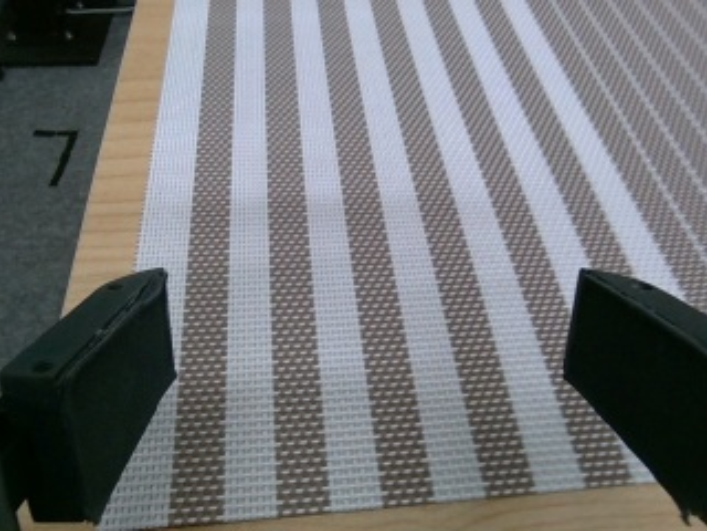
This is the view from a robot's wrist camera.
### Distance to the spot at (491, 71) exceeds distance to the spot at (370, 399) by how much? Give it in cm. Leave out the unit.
6.8

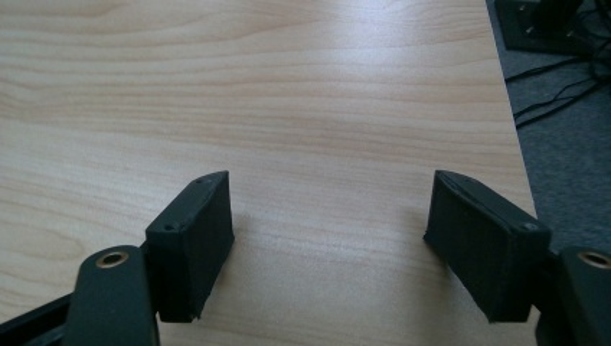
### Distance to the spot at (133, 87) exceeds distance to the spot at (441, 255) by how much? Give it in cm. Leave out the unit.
4.6

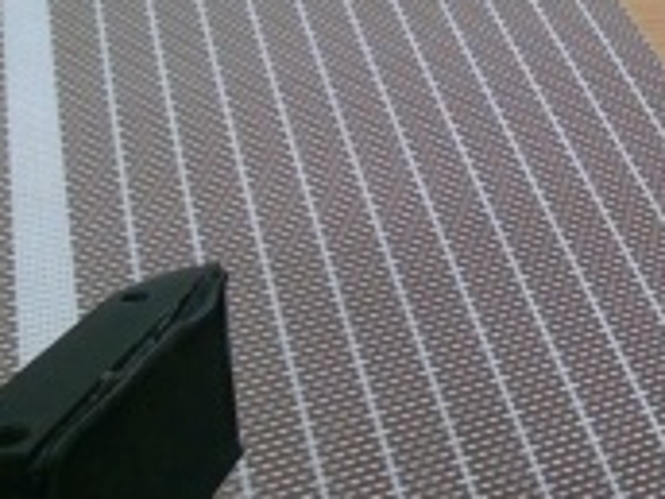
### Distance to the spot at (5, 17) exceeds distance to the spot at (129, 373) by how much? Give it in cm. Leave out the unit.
15.7

